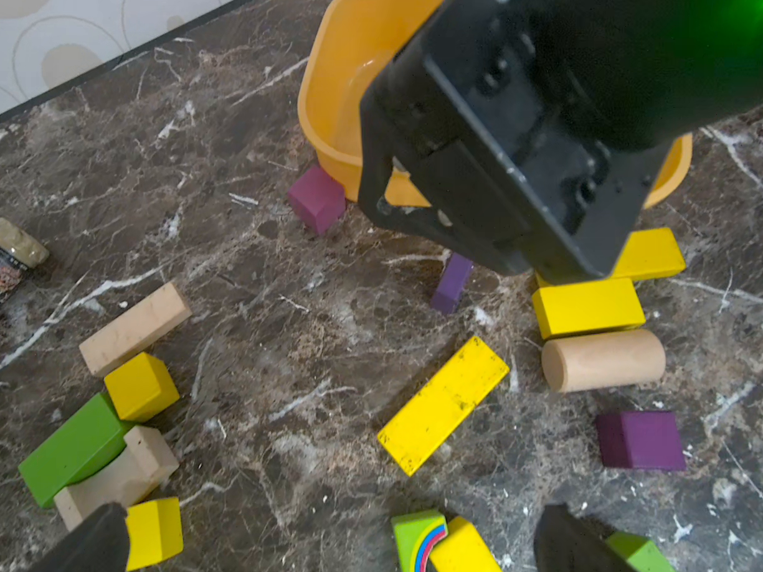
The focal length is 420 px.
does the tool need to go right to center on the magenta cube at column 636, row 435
yes
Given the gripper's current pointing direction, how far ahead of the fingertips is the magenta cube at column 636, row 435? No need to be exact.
11 cm
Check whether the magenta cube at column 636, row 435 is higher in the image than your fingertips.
yes
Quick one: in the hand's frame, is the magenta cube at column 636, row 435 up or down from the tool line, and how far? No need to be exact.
9 cm down
